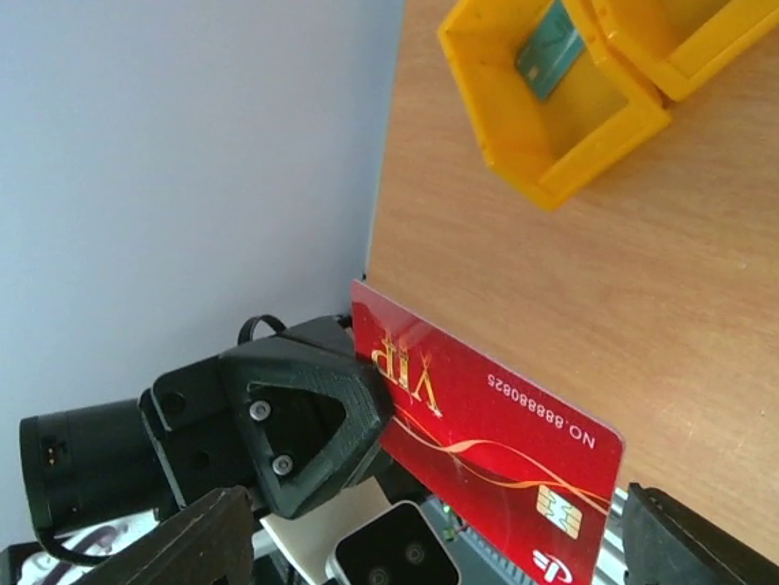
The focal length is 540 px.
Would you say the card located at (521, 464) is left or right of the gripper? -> right
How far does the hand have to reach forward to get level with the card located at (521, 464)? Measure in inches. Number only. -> 0.7
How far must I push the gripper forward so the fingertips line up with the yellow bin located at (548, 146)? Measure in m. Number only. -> 0.413
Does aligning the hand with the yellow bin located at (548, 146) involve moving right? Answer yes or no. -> Yes
